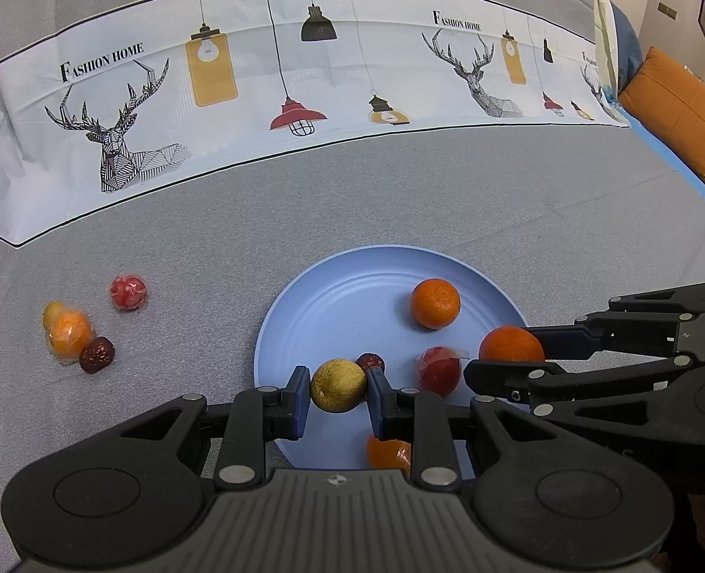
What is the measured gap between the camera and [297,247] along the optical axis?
303mm

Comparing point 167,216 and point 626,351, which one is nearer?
point 626,351

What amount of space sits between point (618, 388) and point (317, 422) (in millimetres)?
171

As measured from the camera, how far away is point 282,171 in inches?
14.59

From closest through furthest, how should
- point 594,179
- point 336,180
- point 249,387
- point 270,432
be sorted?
point 270,432
point 249,387
point 336,180
point 594,179

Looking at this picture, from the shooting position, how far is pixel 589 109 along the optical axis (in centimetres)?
70.4

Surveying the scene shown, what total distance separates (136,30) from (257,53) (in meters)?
0.188

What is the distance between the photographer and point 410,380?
0.753 ft

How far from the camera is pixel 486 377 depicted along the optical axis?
15.5 cm

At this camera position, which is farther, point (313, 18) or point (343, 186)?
point (313, 18)

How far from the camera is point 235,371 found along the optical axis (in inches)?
8.82

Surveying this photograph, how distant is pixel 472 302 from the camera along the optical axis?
0.269 meters

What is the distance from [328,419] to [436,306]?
10.8 cm

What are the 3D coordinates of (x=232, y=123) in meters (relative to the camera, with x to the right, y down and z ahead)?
(-0.160, -0.221, 0.405)

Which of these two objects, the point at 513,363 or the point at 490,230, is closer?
the point at 513,363

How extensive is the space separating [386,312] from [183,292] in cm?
16.7

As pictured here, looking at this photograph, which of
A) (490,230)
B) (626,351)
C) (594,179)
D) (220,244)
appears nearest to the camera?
(626,351)

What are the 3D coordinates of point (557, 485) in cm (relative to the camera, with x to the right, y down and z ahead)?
(4.1, 3.9, 5.0)

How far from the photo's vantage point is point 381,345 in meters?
0.245

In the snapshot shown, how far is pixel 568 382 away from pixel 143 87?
53.7 cm

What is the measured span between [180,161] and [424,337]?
1.147ft

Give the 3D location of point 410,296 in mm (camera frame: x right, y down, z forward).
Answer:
(46, 8, 271)

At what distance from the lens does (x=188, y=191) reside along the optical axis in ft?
1.114
